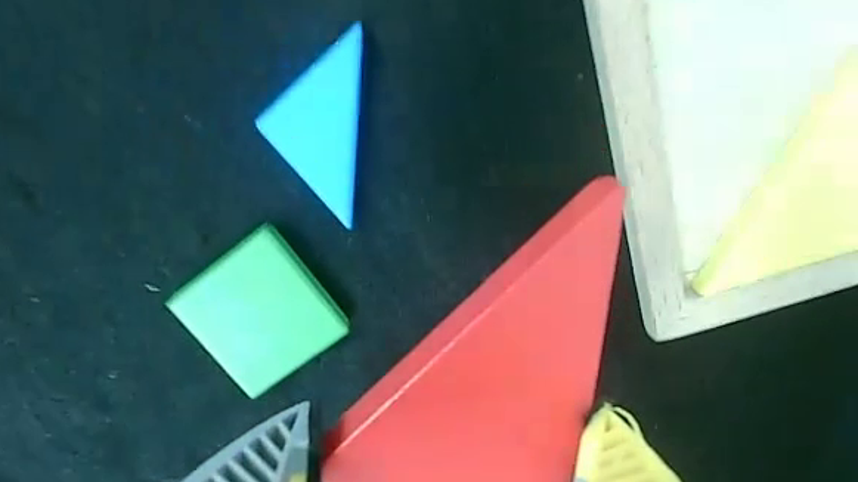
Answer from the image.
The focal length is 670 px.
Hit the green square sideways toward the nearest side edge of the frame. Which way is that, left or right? left
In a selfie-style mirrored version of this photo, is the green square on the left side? no
